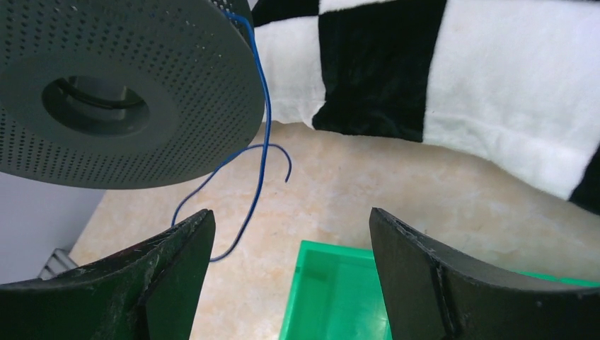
- Moving the black two-flanged spool at (131, 98) toward the green tray at (336, 307): is that a move to the left or to the right in this view?
[A] right
[B] left
- [A]
- To drag the green tray at (336, 307) across to the black two-flanged spool at (131, 98), does it go up or down in the image?
[A] up
[B] down
- [A]
- Measured from the camera, is the green tray at (336, 307) farther or closer than the black two-flanged spool at (131, 98)?
[A] farther
[B] closer
- [A]
